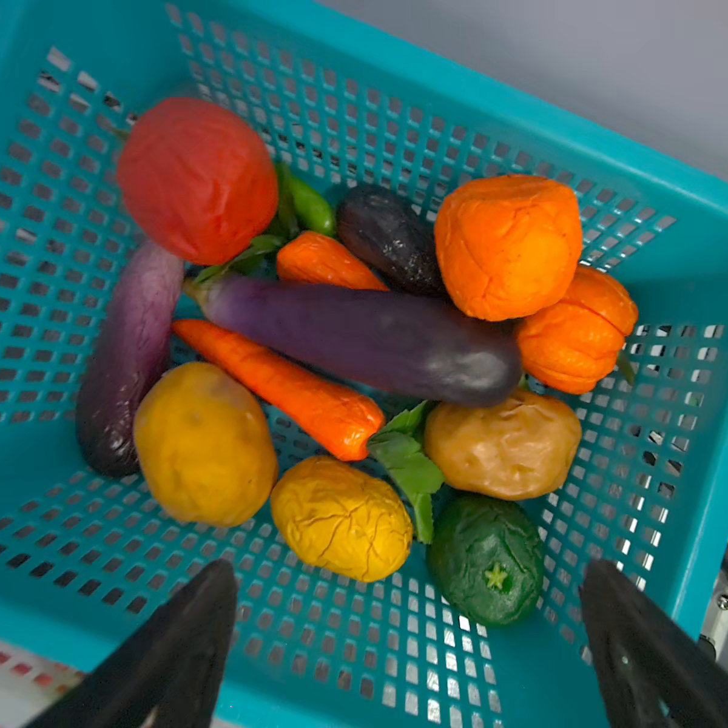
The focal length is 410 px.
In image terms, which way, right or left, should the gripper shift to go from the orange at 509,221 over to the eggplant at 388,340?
Left

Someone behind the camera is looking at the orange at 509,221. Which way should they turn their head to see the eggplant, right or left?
Left

